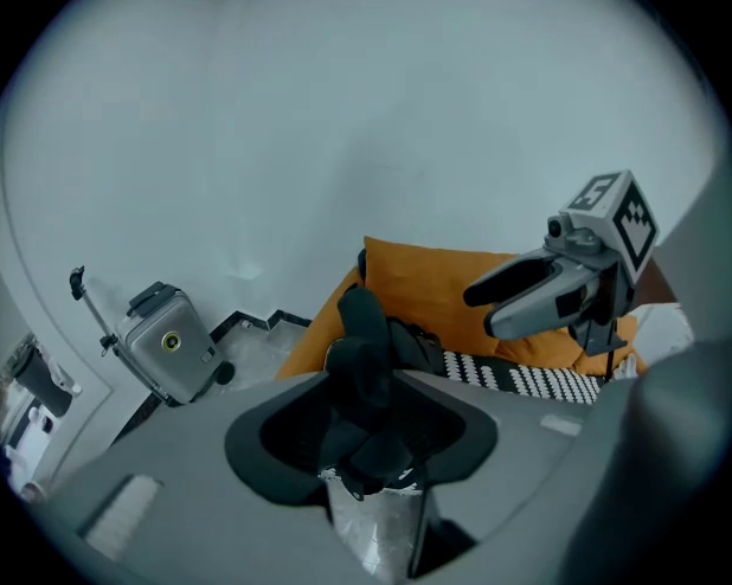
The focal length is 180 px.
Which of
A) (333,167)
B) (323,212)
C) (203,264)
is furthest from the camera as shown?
(203,264)

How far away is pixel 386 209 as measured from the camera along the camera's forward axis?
0.655 metres

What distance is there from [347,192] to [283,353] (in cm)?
104.5

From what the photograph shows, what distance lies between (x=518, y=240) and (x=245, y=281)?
144.8 centimetres

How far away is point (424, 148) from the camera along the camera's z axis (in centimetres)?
50.5

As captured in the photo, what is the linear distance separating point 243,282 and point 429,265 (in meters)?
1.099

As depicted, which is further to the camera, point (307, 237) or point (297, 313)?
point (297, 313)

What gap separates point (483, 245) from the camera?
0.620 m

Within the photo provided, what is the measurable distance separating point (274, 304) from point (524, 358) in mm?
1398

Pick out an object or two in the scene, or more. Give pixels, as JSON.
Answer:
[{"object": "black strap", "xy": [360, 367]}]

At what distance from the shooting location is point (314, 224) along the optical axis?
0.761 metres

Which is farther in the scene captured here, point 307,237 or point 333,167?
point 307,237

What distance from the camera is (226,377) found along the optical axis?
0.813 meters

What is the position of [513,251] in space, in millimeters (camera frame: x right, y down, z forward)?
(595, -162, 590)

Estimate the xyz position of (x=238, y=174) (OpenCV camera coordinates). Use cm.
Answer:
(-64.6, -59.2, 68.8)

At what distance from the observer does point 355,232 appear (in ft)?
2.416

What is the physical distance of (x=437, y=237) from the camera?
2.164 ft

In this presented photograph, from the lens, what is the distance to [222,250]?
3.123 feet
